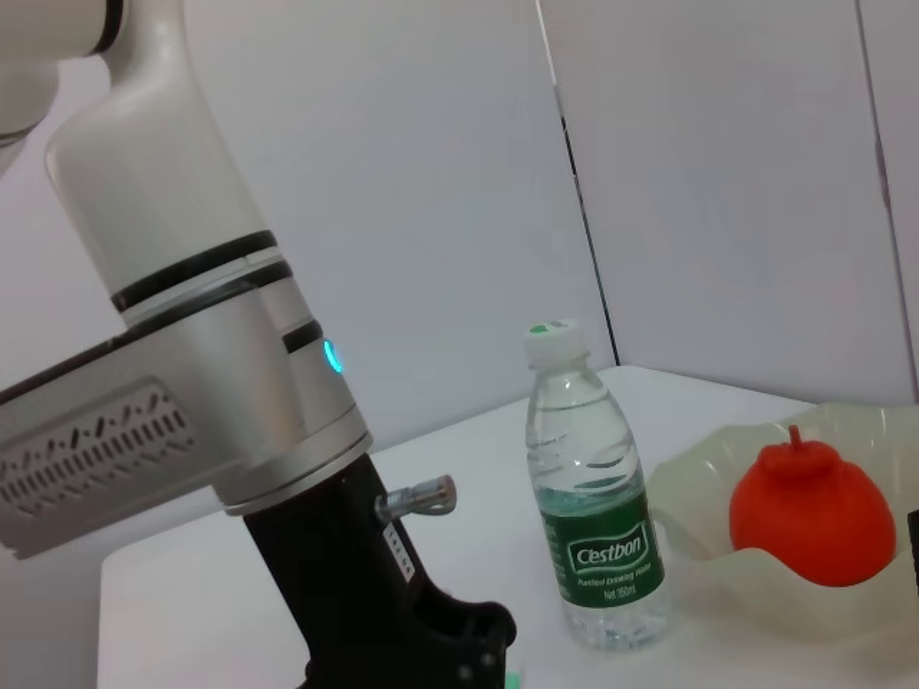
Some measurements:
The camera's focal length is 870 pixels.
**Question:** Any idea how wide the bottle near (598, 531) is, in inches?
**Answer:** Approximately 2.3 in

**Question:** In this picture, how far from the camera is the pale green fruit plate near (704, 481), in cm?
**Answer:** Approximately 55.5 cm

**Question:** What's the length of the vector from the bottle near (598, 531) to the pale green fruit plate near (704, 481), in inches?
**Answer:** Approximately 5.3 in

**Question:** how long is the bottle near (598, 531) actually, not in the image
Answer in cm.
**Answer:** Approximately 17.9 cm

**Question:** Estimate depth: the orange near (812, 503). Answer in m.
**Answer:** Approximately 0.474 m

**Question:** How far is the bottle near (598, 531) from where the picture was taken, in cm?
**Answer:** Approximately 45.0 cm

